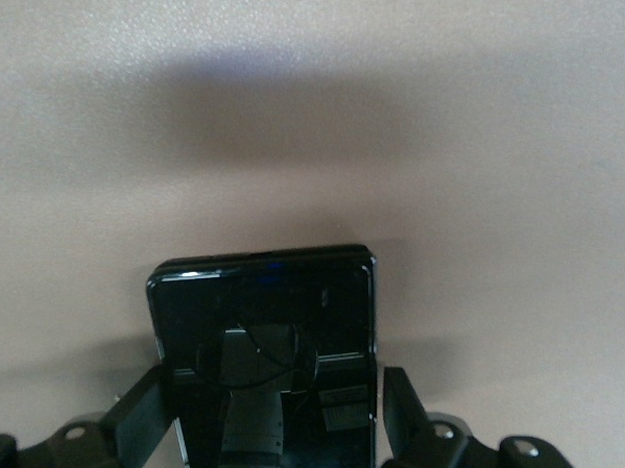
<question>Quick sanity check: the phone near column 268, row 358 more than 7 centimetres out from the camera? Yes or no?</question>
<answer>yes</answer>
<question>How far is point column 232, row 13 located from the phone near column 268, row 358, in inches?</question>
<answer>approx. 4.2 inches</answer>
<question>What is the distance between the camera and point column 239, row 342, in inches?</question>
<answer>approx. 5.3 inches</answer>
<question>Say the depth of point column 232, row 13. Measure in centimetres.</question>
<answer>approx. 10.7 centimetres</answer>
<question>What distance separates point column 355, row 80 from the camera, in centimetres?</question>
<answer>approx. 11.6 centimetres</answer>
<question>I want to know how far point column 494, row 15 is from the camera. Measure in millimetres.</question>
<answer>approx. 114 millimetres</answer>
